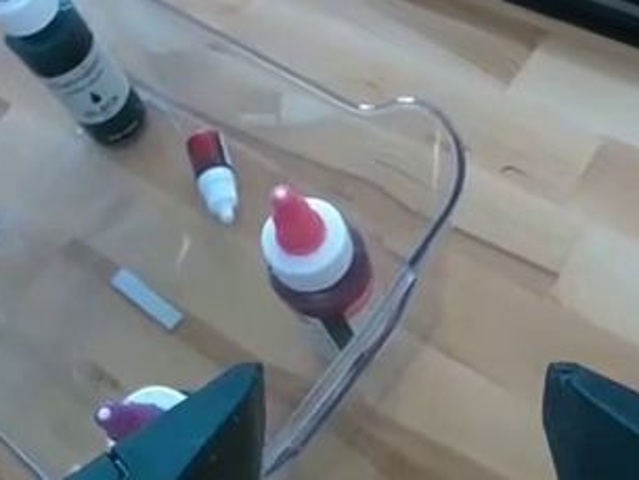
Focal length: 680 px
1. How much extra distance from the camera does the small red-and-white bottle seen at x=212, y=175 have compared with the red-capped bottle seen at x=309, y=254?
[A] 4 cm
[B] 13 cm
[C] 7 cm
[B]
